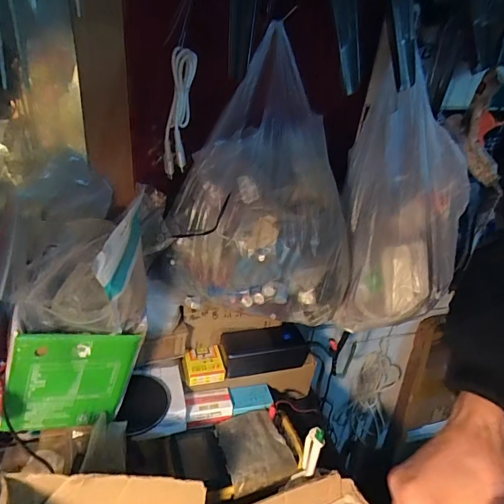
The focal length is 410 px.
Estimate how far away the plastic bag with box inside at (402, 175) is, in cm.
55.3
